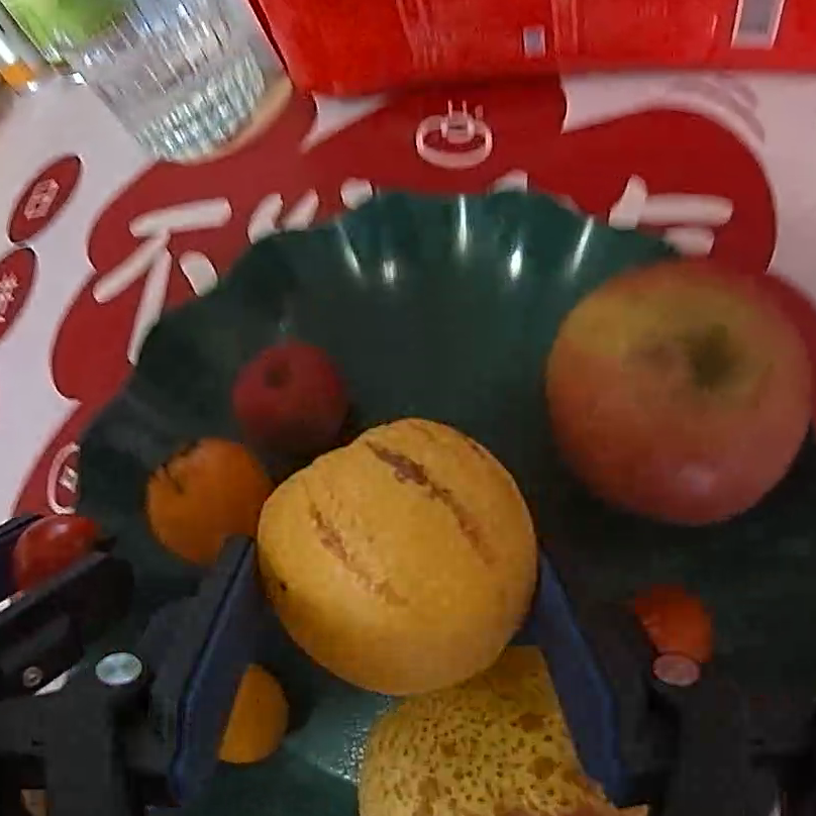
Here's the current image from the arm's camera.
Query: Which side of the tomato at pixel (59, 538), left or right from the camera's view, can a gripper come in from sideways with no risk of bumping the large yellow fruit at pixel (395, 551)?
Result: Left
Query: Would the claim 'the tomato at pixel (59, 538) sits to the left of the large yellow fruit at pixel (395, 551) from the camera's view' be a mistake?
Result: No
